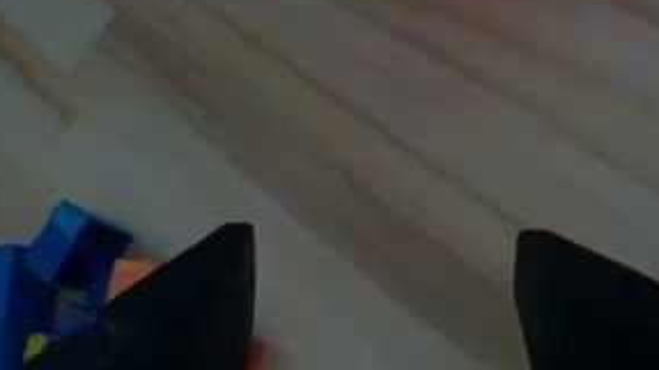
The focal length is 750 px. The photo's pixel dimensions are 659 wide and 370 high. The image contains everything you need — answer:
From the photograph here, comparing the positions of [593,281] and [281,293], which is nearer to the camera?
[593,281]

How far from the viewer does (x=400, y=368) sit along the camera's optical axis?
278 mm

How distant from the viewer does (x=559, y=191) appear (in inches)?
10.84

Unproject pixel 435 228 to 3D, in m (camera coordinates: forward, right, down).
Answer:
(0.289, 0.041, 0.016)

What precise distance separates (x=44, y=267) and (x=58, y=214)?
2.3 cm

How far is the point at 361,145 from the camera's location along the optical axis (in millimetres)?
312

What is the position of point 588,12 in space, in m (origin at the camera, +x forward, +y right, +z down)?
(0.292, 0.103, -0.068)

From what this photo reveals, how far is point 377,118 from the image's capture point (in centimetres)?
31.3

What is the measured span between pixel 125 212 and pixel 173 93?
61mm

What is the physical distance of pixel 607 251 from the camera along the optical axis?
0.264 metres

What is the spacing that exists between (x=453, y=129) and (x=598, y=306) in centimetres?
22.1

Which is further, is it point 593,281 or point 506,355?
point 506,355

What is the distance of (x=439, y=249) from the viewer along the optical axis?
0.286m

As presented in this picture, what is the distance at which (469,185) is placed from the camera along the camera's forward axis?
28.9cm

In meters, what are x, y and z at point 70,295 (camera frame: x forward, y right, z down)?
(0.340, -0.118, 0.050)

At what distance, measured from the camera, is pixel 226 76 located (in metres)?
0.349

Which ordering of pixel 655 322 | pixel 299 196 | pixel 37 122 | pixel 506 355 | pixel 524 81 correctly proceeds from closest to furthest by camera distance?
pixel 655 322
pixel 506 355
pixel 524 81
pixel 299 196
pixel 37 122

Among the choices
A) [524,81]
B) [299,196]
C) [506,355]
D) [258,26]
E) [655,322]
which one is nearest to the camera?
[655,322]

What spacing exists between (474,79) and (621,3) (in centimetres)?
6.4

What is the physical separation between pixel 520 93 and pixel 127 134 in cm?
18.6

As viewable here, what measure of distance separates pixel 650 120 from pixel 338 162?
122 millimetres

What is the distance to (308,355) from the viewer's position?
0.962 feet

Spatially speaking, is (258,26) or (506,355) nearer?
(506,355)
